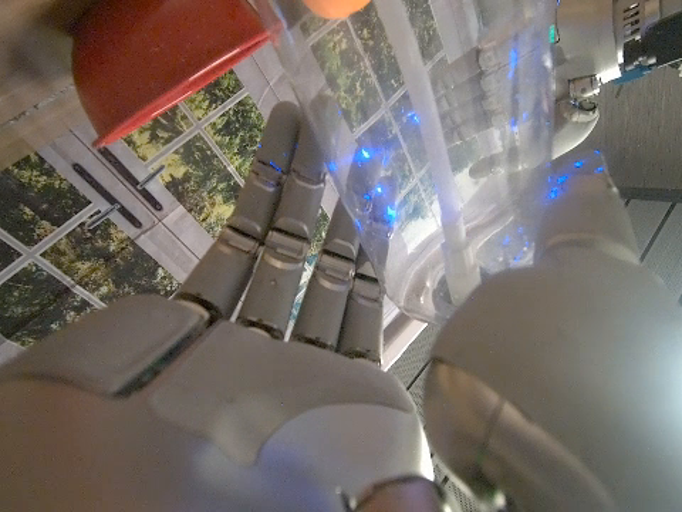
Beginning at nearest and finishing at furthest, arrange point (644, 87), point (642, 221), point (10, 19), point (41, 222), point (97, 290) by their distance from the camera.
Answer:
point (10, 19)
point (41, 222)
point (97, 290)
point (644, 87)
point (642, 221)

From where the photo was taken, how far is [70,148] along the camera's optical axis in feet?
1.785

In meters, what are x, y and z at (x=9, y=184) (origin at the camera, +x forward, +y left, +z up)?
(0.519, 0.505, 0.100)

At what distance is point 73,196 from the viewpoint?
0.558 meters

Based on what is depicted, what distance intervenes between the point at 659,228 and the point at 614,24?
193.5cm

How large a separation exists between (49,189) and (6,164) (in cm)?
6.7

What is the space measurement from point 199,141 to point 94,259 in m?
0.271

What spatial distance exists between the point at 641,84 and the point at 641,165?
1.342ft

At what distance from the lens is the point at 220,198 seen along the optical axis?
675 mm

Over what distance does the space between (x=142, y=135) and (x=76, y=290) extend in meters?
0.280

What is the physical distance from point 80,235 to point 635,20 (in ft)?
2.516

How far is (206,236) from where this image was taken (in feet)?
2.223

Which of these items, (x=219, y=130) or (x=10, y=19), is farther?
(x=219, y=130)

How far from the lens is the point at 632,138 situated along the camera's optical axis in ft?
5.253

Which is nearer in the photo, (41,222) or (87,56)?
(87,56)

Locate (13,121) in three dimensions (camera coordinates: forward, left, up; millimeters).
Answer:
(317, 302, 114)

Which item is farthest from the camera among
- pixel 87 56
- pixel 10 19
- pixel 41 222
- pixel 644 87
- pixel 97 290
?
pixel 644 87

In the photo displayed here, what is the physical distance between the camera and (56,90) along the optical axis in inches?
12.28

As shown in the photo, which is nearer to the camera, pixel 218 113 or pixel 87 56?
pixel 87 56

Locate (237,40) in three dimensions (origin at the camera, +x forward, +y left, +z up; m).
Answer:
(0.213, 0.066, 0.128)

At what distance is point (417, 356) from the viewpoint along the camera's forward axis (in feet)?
5.688

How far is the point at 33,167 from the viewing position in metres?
0.528

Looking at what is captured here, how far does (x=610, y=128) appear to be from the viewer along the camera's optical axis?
165.2cm
